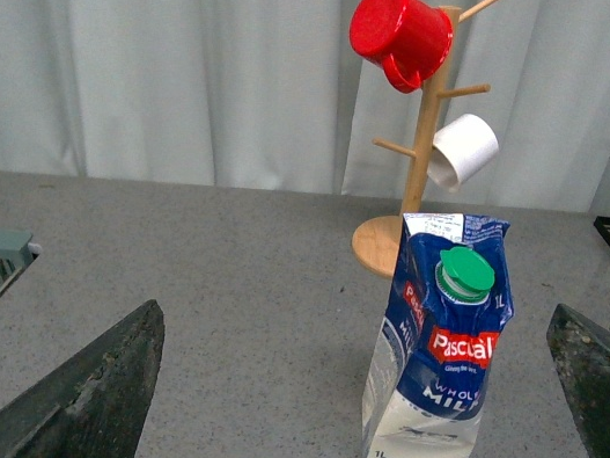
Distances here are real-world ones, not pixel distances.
Operator: How long would a straight line from the point at column 208, row 212 to the point at column 68, row 259 be?
Robot: ~18.7 centimeters
Operator: Find the distance between the point at column 248, row 395 and the camera.
Robot: ~40.4 centimeters
Operator: Is the point at column 512, row 190 nearer to the camera than the point at column 566, row 264, or the other way round?
Robot: the point at column 566, row 264
